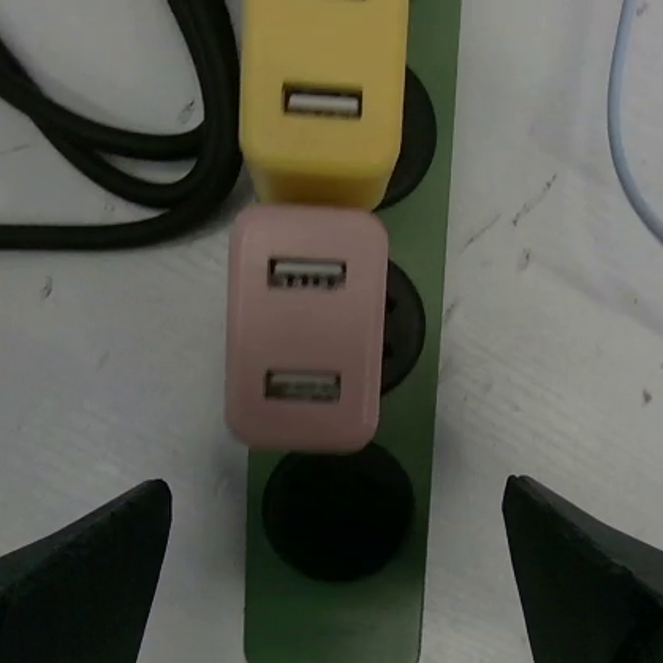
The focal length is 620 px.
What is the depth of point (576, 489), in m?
0.184
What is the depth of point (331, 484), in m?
0.149
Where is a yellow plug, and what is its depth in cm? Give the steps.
Pixel: (322, 59)
Edges: (243, 100), (402, 104)
Apparent size = √((402 − 243)² + (104 − 100)²) = 159 px
True size ≈ 2.6 cm
Distance from the camera = focal length × true size ÷ apparent size = 620 × 2.6 ÷ 159 = 10.1 cm
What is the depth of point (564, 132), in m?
0.173
